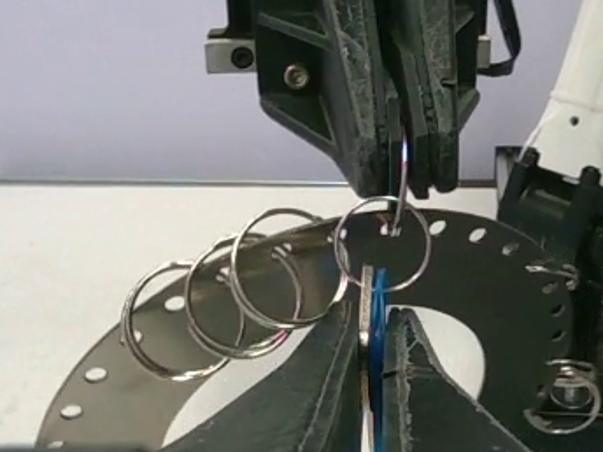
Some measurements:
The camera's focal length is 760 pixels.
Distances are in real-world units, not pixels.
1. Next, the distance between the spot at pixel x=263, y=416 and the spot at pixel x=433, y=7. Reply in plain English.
They're about 0.092 meters apart.
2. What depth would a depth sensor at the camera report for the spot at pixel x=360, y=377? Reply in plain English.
Estimated at 0.125 meters.
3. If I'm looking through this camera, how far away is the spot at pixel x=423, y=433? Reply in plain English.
I'd say 0.083 meters.
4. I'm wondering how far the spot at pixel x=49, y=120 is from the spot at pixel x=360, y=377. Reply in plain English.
Straight line: 0.886 meters.
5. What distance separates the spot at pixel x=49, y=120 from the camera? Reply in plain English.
About 0.944 meters.
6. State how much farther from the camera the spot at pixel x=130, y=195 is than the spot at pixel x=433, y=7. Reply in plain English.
0.715 meters.
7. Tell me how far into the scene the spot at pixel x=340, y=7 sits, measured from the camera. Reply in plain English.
It's about 0.148 meters away.
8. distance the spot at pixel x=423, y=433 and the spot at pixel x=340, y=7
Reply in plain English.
The distance is about 0.092 meters.
